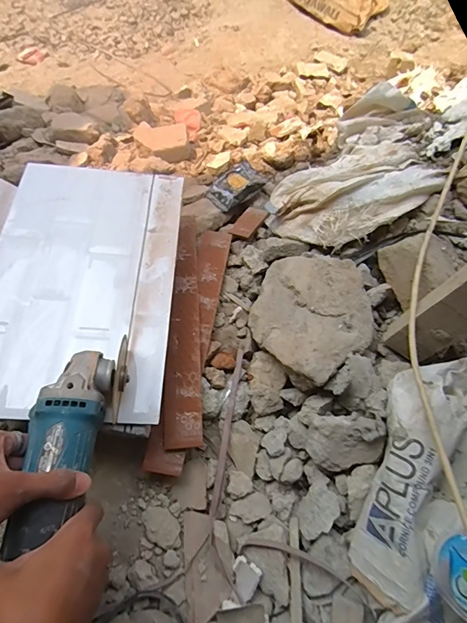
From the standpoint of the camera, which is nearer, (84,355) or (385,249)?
(84,355)

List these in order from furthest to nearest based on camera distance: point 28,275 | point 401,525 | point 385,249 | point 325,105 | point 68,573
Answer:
point 325,105, point 385,249, point 28,275, point 401,525, point 68,573

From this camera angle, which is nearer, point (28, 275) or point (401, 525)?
point (401, 525)

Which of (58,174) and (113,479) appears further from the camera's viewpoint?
(58,174)

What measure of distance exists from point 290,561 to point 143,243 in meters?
0.463

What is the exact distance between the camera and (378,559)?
404mm

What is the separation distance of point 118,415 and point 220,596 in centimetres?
25.1

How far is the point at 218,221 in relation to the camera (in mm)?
705

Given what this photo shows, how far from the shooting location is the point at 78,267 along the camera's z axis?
0.526 meters

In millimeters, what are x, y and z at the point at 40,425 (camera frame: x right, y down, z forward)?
(-190, 113, 370)

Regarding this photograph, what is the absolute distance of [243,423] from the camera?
0.541 meters

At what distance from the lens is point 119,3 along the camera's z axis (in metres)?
1.346

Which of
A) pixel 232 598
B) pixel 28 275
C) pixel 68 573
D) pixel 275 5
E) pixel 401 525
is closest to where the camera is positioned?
pixel 68 573

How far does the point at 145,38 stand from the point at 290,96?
0.550 m

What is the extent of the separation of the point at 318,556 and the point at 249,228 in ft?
1.629

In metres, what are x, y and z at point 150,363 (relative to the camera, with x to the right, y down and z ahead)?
(-0.105, 0.065, 0.473)

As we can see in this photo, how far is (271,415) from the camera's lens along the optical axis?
0.536m

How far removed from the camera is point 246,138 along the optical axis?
92.9 centimetres

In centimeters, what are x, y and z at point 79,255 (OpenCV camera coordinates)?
(-21.9, -8.0, 53.6)

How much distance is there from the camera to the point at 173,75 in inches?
45.83

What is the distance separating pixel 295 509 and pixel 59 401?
324 mm

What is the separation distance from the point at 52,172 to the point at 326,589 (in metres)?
0.692

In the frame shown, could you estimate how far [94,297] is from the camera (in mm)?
508
